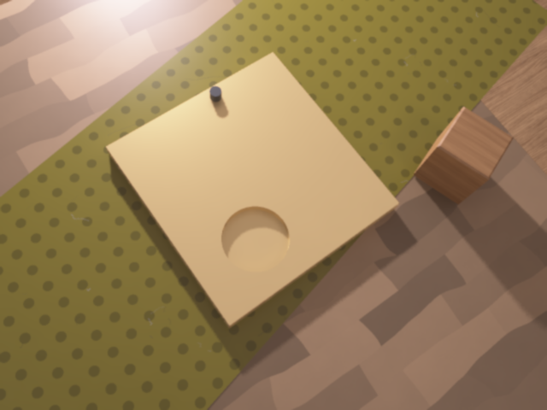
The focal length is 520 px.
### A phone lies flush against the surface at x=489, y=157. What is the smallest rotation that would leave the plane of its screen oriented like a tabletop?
0°.

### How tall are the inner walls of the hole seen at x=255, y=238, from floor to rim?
0.008 m.

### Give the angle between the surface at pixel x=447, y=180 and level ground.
90°.

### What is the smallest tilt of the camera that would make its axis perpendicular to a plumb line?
69°.

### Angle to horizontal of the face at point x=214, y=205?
0°.

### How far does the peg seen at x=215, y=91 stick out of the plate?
0.009 m.

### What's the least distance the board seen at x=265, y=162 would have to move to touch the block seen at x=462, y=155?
0.033 m.

